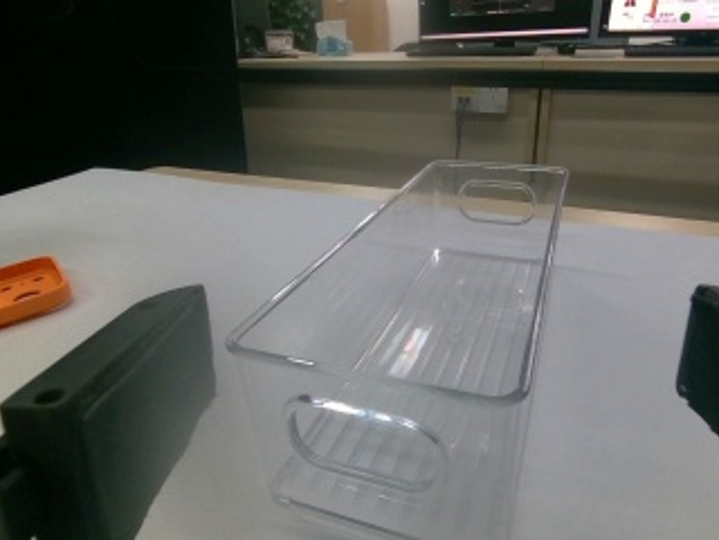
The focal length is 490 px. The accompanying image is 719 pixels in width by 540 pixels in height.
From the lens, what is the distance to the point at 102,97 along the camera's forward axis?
1.265m

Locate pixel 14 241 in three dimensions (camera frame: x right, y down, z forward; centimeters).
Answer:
(-31.6, -2.6, 47.2)

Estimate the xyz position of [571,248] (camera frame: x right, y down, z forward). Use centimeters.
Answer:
(17.3, -1.7, 38.3)

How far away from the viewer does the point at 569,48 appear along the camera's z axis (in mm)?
1505

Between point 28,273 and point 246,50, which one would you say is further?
point 246,50

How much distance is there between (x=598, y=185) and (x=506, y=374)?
1371 millimetres

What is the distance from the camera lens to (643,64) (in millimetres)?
1196

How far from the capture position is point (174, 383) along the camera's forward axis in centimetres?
7.7

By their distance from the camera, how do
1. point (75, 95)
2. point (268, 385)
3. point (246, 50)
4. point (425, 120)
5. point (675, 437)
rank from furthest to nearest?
point (246, 50) > point (425, 120) > point (75, 95) > point (675, 437) > point (268, 385)

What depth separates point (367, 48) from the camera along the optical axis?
2.181 meters

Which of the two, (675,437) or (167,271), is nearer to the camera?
(675,437)

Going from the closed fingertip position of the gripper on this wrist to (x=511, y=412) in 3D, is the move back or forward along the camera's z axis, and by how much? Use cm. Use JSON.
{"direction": "forward", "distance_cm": 2.2}

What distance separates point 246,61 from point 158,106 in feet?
1.310

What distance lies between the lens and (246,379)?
0.168 meters

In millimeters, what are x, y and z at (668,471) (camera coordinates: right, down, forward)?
(129, 84, 193)

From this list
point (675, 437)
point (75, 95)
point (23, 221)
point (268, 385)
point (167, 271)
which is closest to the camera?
point (268, 385)

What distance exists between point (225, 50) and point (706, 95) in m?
1.295

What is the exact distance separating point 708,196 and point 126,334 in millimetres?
1621

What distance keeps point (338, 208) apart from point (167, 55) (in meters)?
1.133

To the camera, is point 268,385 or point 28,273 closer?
point 268,385

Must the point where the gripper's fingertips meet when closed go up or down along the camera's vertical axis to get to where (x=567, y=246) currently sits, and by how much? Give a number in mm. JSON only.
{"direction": "up", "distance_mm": 28}

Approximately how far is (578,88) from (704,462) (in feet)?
4.476

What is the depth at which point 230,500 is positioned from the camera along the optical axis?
0.201m

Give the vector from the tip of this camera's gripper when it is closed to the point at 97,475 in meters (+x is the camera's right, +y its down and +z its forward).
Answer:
(-0.049, 0.016, -0.051)

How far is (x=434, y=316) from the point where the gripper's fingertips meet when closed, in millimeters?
202

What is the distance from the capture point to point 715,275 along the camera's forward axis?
1.088 ft

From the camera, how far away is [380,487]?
0.580ft
